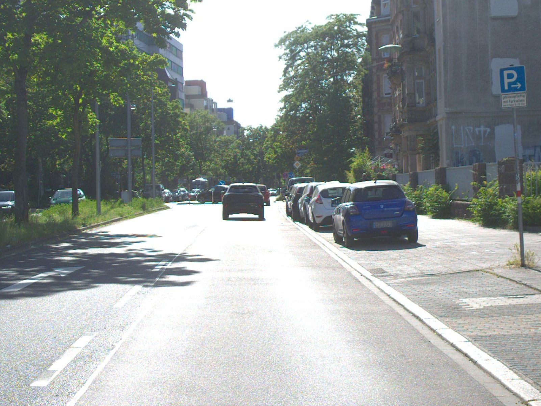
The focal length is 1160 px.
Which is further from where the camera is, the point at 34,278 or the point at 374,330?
the point at 34,278

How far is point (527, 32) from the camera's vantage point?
54.7 m

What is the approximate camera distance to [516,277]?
1730 centimetres

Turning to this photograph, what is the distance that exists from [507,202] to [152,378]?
23.8 meters

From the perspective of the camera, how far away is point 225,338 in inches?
446

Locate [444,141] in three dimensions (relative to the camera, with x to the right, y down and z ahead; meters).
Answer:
(8.65, -3.01, 57.61)

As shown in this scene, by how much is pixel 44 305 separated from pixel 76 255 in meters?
9.55

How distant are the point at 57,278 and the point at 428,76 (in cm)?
4598

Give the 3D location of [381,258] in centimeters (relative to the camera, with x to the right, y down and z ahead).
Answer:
(225, 111, 2348)

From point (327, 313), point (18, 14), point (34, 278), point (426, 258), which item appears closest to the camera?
point (327, 313)

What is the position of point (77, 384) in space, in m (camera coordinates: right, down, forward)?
(-1.45, 1.36, 8.72)

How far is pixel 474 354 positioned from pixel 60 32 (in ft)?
76.2

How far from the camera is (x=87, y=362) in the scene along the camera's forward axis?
9723mm

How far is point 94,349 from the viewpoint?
34.6 feet

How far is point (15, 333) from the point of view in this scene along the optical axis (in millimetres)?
11628

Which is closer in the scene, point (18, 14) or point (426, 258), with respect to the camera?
point (426, 258)

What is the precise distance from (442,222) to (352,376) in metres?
27.2

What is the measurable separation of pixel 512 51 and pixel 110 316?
4459cm

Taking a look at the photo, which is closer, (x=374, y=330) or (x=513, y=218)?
(x=374, y=330)

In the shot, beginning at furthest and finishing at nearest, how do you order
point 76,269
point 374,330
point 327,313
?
point 76,269 > point 327,313 > point 374,330

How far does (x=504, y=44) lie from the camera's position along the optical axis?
180ft

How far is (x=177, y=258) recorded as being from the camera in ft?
75.5

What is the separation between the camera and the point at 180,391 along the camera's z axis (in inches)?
335
